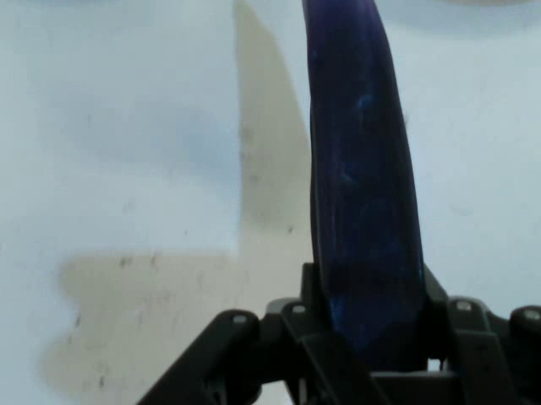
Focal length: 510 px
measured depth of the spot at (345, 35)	16 cm
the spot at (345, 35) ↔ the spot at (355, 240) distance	6 cm
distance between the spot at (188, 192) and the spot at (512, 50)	21 cm
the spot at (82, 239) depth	28 cm
